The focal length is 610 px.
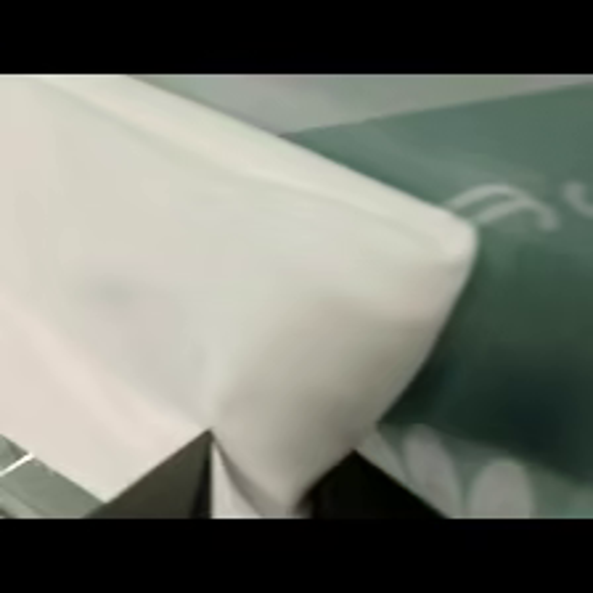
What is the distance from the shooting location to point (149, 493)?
142mm
